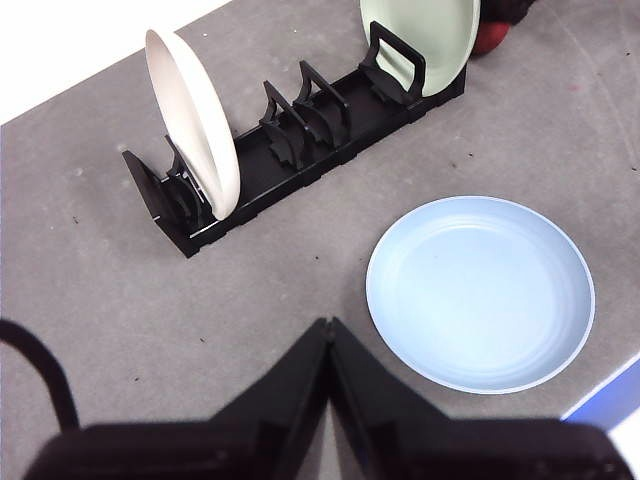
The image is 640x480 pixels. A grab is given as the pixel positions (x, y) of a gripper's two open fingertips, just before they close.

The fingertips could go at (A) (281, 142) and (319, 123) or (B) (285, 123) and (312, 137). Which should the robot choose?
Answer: A

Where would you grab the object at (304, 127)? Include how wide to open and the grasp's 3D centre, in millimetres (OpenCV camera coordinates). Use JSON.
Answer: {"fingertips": [[281, 133], [307, 117]], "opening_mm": 37, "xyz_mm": [-39, -137, 537]}

